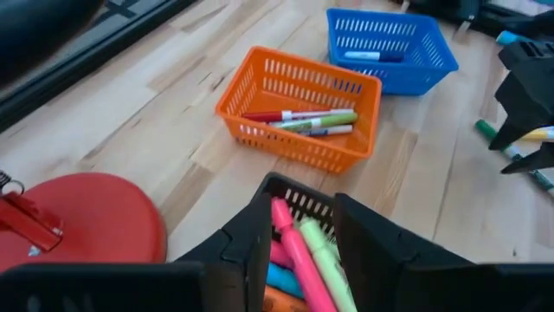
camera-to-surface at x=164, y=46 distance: 398 mm
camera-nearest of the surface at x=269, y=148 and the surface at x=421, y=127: the surface at x=269, y=148
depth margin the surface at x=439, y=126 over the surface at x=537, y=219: 61 mm
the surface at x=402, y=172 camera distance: 313 mm
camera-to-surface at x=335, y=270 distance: 214 mm
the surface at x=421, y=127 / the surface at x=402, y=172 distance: 79 mm
